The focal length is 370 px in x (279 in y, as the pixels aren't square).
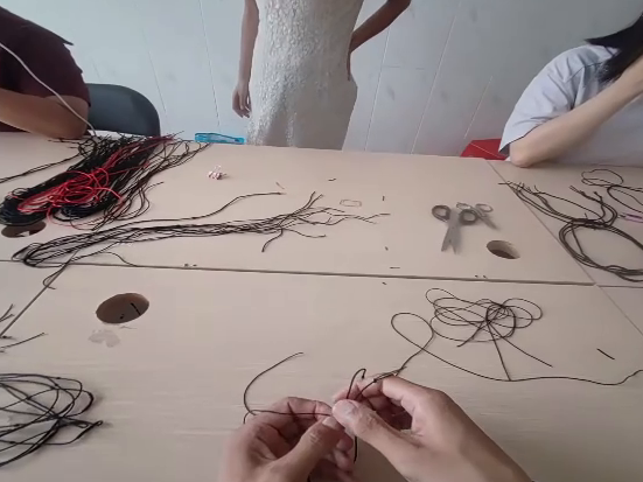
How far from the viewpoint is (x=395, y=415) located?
0.301 meters

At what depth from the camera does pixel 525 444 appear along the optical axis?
309 mm

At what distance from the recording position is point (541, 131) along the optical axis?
2.507ft

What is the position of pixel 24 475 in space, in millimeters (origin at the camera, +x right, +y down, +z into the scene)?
(-221, 232, 279)

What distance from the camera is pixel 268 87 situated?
1.115 metres

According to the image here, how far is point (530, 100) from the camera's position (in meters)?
0.784

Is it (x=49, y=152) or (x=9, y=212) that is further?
(x=49, y=152)

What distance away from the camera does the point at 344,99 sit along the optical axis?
3.866 ft

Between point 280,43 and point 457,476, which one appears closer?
point 457,476

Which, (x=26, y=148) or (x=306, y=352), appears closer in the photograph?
(x=306, y=352)

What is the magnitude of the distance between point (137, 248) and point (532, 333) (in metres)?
0.522

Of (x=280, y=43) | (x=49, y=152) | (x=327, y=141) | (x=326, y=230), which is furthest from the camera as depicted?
(x=327, y=141)

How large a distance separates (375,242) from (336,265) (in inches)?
3.51

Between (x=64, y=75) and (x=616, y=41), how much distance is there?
1.146 metres

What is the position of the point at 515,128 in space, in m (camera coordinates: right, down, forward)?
(0.427, -0.327, 0.796)

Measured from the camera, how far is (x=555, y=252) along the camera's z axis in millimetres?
557

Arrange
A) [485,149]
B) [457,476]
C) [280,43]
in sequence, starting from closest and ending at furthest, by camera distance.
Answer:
1. [457,476]
2. [280,43]
3. [485,149]

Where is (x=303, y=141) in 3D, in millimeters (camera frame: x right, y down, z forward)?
(-59, -457, 1280)

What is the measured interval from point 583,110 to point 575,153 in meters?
0.167

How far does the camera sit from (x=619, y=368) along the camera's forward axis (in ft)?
1.265

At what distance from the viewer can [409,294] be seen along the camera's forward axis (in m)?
0.461

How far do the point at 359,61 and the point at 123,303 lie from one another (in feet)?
5.995

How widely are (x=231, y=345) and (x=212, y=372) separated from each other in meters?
0.039
